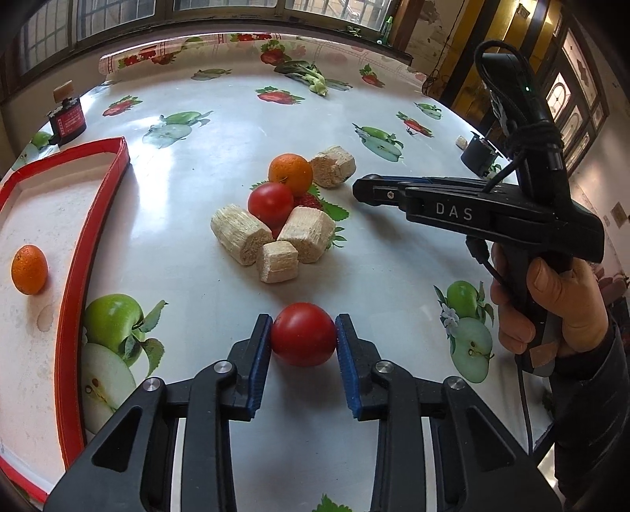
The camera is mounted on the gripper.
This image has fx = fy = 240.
Of the surface at (249, 364) and the surface at (160, 196), the one nearer the lens is the surface at (249, 364).
The distance from the camera to the surface at (436, 305) is 6.6 inches.
From the lens, the surface at (186, 247) is about 5.9 inches away.
From the surface at (186, 247) to the surface at (243, 294) it is 2.1 inches.
